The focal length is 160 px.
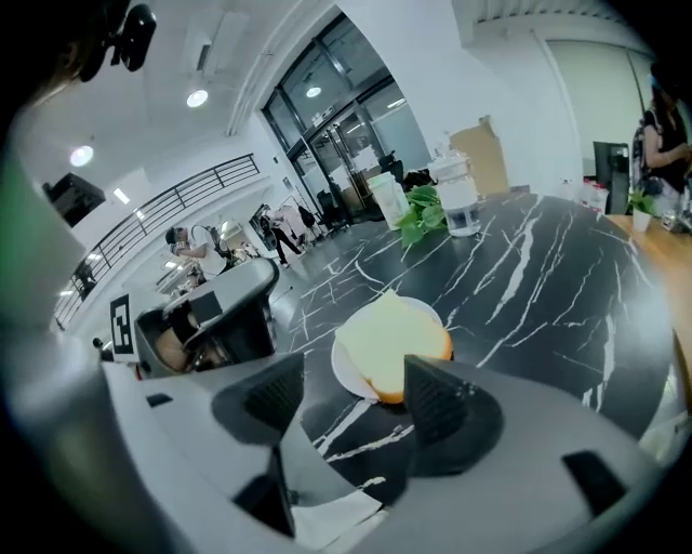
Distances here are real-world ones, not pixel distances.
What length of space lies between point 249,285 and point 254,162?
6142 mm

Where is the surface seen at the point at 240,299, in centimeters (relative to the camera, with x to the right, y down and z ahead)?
(-8.7, 1.9, 11.3)

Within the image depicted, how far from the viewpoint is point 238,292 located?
0.11 metres

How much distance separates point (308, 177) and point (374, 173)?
192.2 centimetres

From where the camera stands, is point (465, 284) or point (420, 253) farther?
point (420, 253)

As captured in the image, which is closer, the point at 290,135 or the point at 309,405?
the point at 309,405

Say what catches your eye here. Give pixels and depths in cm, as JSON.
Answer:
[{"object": "bread", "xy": [393, 339], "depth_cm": 17.2}]

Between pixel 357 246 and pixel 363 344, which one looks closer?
pixel 363 344

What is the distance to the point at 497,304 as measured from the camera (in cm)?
16.4

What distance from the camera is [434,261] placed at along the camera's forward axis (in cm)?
30.4

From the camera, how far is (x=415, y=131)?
223.6cm

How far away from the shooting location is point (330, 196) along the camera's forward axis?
12.964 ft

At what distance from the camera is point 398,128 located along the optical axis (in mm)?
2364

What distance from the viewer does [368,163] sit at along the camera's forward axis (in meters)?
3.12

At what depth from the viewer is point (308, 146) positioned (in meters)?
3.35

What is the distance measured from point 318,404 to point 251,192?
5.56 meters

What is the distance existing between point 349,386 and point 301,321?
0.706ft

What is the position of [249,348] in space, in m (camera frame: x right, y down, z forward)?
(-0.096, 0.069, 0.131)
